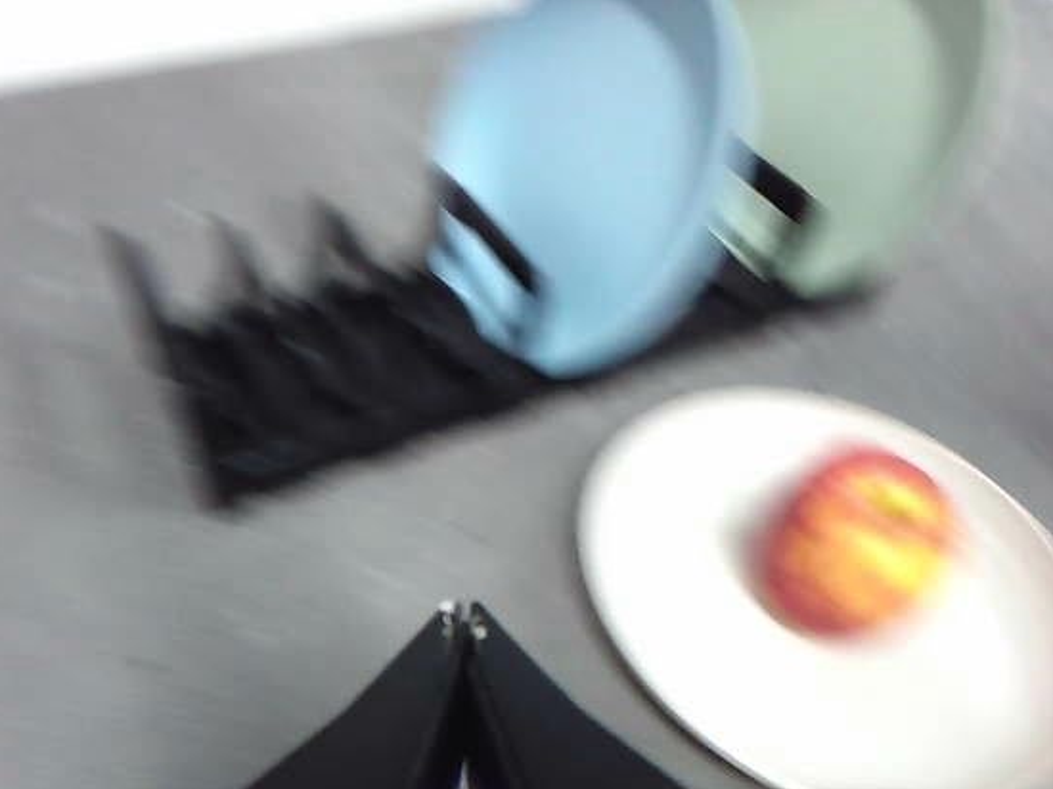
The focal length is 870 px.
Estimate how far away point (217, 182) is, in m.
0.60
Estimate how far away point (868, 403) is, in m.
0.47
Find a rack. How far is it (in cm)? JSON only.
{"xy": [316, 370], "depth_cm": 44.1}
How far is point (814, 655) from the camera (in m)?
0.36
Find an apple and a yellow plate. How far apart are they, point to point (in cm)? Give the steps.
Apple: pixel (854, 542), depth ≈ 32.6 cm
Yellow plate: pixel (697, 631), depth ≈ 36.2 cm
Offset in the image plane ≈ 6.3 cm
Depth offset = 36.2 − 32.6 = 3.6 cm
Straight-line distance = √(offset in the image plane² + depth offset²) = √(6.3² + 3.6²) = 7.3 cm
